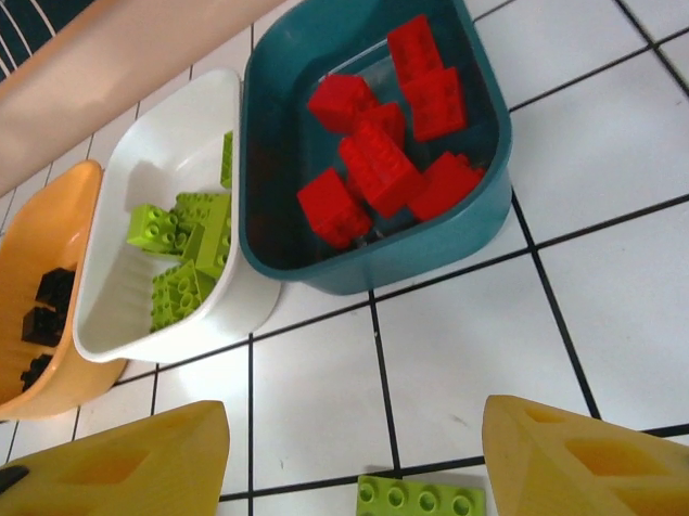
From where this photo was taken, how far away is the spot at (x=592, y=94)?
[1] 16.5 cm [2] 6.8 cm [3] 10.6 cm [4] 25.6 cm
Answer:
[4]
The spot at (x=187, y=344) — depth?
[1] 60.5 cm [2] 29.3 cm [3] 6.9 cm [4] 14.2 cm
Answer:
[2]
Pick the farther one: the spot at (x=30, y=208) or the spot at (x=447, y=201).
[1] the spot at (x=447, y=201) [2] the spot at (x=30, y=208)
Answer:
[2]
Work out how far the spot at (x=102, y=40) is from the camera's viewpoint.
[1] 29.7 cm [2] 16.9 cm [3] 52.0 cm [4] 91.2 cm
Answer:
[3]
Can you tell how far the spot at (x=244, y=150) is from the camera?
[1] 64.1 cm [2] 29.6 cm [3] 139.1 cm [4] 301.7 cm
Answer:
[2]
